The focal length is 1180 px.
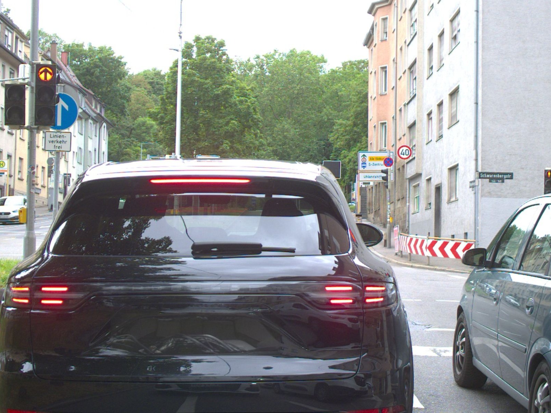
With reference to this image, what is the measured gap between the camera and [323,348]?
16.1 ft

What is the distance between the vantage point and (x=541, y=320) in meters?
7.01

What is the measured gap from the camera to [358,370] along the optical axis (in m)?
4.91

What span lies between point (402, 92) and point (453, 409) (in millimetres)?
54928

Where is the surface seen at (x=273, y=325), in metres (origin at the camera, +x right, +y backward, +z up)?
(-0.01, -4.89, -0.49)

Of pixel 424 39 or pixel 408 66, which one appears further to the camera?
pixel 408 66

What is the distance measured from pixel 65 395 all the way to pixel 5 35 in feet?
245

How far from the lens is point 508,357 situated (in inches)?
310

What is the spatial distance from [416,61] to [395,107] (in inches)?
284

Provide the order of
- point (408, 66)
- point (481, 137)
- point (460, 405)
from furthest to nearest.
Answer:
point (408, 66)
point (481, 137)
point (460, 405)

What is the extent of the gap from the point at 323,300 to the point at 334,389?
372 mm

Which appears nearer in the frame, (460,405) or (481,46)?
(460,405)

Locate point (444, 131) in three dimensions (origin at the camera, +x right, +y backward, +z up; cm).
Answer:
(659, -4623, 292)

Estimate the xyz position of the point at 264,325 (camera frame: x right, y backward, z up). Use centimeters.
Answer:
(-5, -486, -49)

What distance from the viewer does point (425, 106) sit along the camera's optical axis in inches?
2015

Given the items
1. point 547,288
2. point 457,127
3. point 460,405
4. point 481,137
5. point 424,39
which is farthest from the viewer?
point 424,39

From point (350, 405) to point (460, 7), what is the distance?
3937 cm

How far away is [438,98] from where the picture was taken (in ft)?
160

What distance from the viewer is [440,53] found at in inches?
1935

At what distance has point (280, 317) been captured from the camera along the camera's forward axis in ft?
16.0

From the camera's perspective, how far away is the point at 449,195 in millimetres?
45704

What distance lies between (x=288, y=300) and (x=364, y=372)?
0.46 metres

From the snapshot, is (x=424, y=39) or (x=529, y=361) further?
(x=424, y=39)
